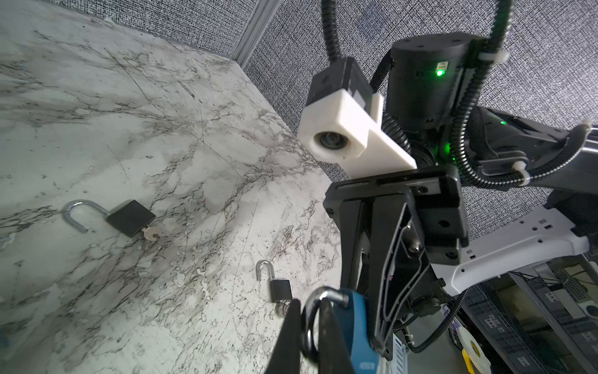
Query: Moving the padlock seen at x=131, y=218 toward the lock seen at x=281, y=296: is that a move to the left or to the right in this view?
Result: right
Query: Assuming the lock seen at x=281, y=296 stays put, should the padlock seen at x=131, y=218 be carried down or up in the picture to reach it?
Result: down
